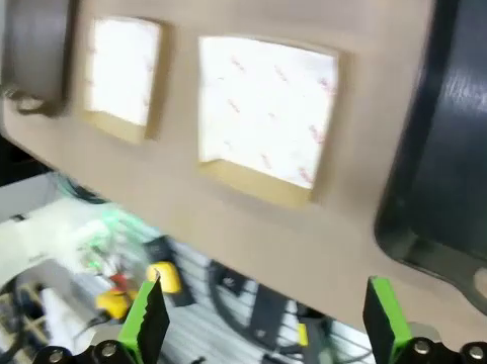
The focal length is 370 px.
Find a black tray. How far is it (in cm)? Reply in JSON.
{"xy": [482, 193], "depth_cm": 26.3}
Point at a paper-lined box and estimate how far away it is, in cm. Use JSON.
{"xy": [268, 92], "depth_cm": 34.5}
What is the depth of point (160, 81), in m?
0.41
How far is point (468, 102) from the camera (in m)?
0.25
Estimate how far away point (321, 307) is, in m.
0.38
